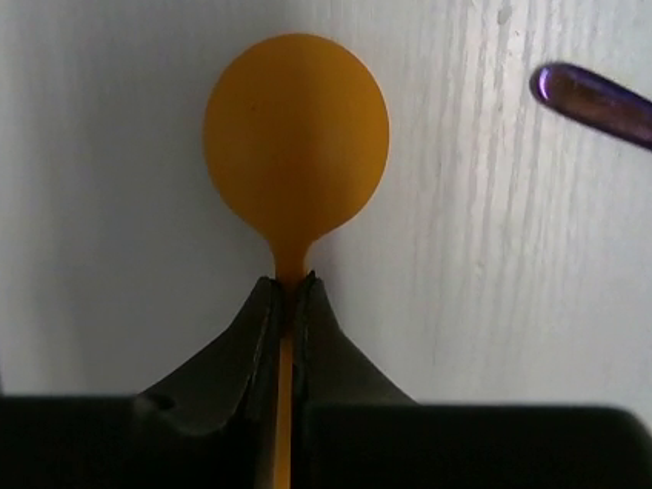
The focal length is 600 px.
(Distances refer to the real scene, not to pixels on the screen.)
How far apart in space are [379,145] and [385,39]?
0.025 meters

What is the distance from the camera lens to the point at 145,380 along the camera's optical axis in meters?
0.164

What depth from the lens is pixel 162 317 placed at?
6.21 inches

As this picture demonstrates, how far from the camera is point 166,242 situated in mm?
151

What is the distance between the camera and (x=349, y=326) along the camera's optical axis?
15.6 cm

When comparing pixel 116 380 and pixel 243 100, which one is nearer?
pixel 243 100

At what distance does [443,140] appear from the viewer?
0.460 ft

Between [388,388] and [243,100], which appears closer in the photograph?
[388,388]

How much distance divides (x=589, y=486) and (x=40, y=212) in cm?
14.8

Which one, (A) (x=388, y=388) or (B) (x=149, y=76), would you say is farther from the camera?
(B) (x=149, y=76)

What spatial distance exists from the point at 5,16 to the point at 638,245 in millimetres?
159

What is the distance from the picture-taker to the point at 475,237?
147mm

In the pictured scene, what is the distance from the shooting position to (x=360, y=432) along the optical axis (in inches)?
1.29

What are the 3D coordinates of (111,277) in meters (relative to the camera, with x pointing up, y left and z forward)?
(-0.008, 0.055, 0.155)

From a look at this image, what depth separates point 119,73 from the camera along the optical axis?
0.454 ft

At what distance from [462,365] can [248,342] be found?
0.254 feet

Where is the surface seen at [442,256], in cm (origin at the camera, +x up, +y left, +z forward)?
(-0.3, -2.9, 14.9)
